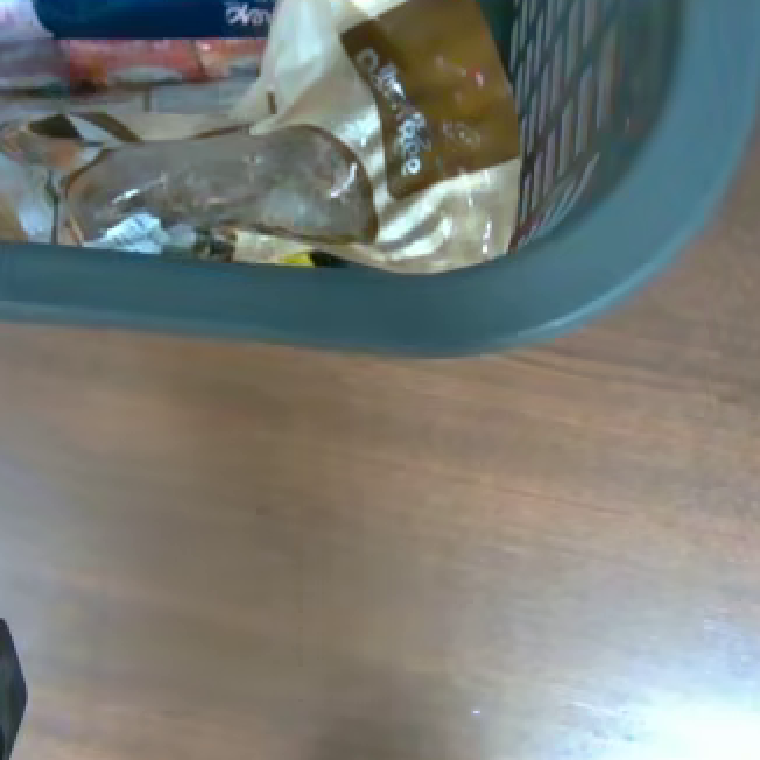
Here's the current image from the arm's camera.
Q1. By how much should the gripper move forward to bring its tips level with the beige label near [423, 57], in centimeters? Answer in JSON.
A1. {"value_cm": 24.0}

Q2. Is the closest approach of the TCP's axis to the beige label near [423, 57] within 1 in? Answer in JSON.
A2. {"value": false}

